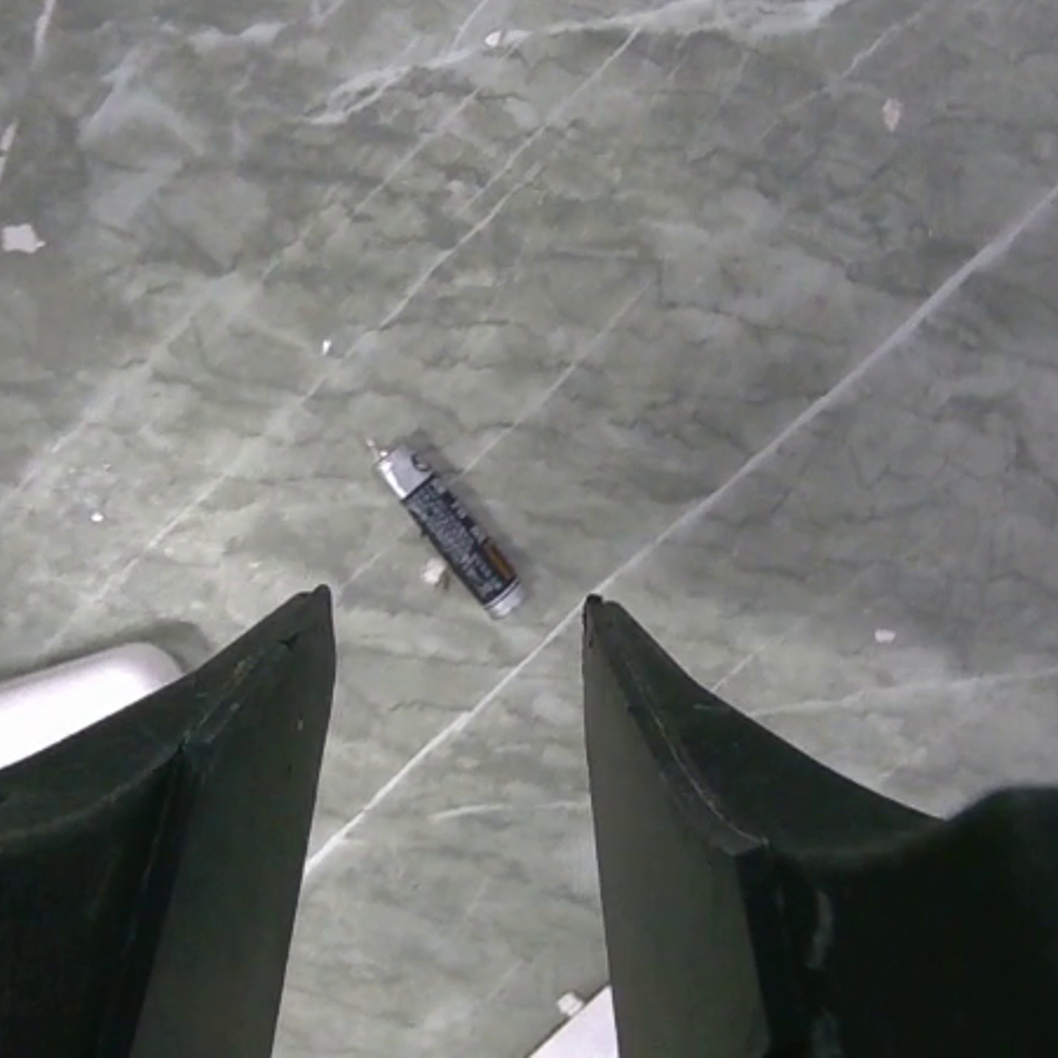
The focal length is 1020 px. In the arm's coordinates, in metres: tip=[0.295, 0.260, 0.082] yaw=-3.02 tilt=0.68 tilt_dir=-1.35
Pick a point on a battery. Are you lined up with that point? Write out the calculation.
Battery: pixel (442, 517)
Where the gripper would land if lowered straight down: (493, 514)
Error right in the image ≈ -0.010 m
Error up in the image ≈ 0.001 m
Image right, in the arm's axes = (cos(yaw), sin(yaw)) = (cos(-3.02), sin(-3.02)) = (-0.993, -0.121)
Image up, in the arm's axes = (-sin(yaw), cos(yaw)) = (0.121, -0.993)
Move = error right * image right + error up * image up = -0.010 * (-0.993, -0.121) + 0.001 * (0.121, -0.993) = (0.010, 0.000) m
Goal = tip + move = (0.295, 0.260) + (0.010, 0.000) = (0.305, 0.260) m
Distance to move = sqrt(0.010^2 + 0.000^2) = 0.010 m
Lined up (within 0.02 m)? 0.010 < 0.02, so yes
